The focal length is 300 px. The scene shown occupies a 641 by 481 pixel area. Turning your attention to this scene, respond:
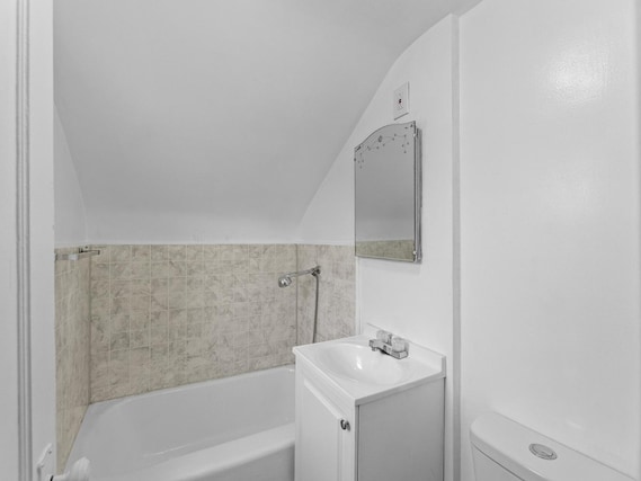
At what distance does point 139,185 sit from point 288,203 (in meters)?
0.92

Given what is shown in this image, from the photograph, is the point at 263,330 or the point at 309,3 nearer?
the point at 309,3

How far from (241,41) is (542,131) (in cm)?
117

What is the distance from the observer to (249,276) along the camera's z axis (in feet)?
7.11

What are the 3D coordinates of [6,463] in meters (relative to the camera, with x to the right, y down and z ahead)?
(-0.39, 0.27, 0.36)

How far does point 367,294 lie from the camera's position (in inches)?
63.3

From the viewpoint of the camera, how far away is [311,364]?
1.25 m

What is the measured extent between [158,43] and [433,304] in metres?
1.52

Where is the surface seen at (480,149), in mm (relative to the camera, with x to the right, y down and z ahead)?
(573, -328, 1100)

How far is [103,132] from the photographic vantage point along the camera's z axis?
55.3 inches

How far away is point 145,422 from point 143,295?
2.46 ft

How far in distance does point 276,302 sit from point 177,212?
943mm

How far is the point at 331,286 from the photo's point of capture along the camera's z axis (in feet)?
6.30

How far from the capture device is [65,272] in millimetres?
1192

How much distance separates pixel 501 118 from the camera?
1.03 metres

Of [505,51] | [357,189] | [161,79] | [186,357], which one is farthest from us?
[186,357]

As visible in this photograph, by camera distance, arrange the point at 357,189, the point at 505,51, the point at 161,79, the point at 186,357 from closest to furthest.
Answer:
the point at 505,51 < the point at 161,79 < the point at 357,189 < the point at 186,357

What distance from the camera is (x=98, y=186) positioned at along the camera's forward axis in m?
1.62

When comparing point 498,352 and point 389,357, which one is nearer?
point 498,352

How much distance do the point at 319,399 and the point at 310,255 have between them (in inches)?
43.7

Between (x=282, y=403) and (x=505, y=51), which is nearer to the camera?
(x=505, y=51)

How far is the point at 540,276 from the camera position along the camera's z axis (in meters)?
0.93

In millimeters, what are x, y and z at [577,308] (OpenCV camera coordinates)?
(711, 188, 854)
